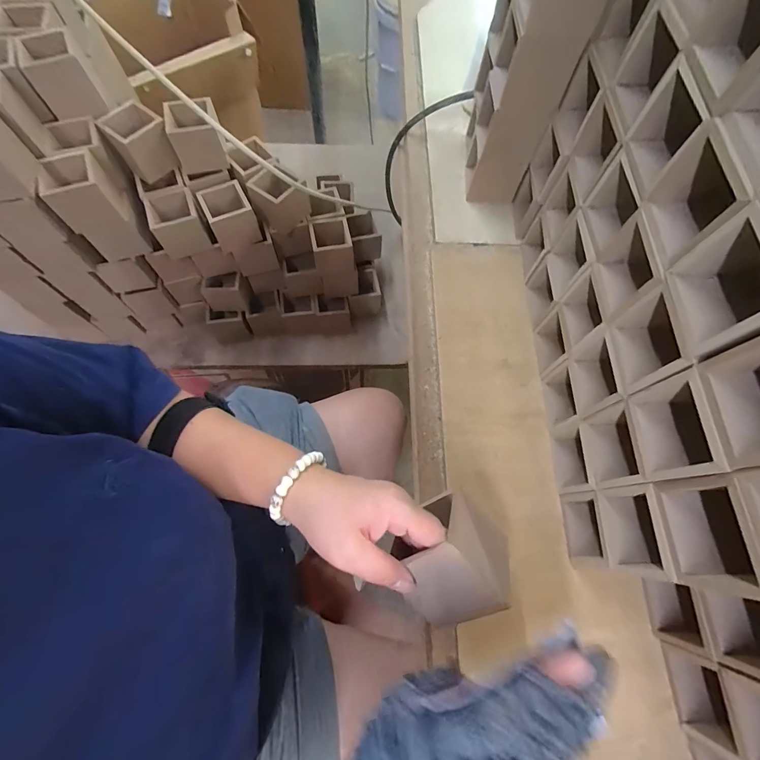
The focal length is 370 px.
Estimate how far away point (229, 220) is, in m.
0.520
